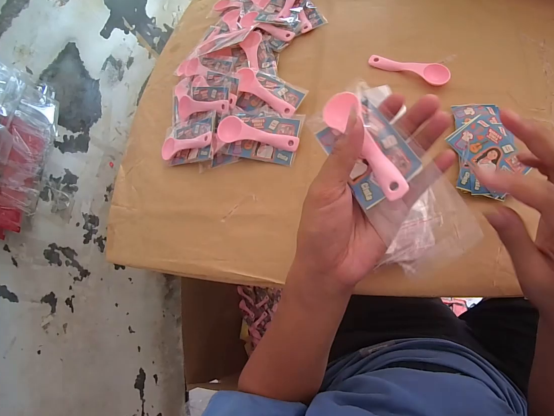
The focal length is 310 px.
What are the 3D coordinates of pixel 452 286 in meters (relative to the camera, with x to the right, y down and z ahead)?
(0.185, 0.083, 0.283)

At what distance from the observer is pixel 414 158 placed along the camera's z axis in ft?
0.723

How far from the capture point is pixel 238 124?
1.309ft

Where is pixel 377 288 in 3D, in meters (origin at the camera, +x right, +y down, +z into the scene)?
(0.107, 0.087, 0.315)

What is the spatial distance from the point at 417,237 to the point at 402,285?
0.186 feet

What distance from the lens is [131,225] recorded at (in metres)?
0.477

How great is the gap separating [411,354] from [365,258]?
8.39 inches

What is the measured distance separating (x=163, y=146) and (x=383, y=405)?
0.473 metres

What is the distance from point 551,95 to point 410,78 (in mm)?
204

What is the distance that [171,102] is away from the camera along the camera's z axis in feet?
1.700

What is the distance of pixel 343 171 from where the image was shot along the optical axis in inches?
8.75

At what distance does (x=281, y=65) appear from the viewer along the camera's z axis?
17.43 inches

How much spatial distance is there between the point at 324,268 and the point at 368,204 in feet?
0.206

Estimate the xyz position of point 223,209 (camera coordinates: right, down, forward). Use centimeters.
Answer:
(-7.1, 0.1, 40.7)

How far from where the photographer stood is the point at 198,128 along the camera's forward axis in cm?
44.2

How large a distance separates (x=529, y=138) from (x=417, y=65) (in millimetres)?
246

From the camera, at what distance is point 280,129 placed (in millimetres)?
398

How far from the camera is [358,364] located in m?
0.393
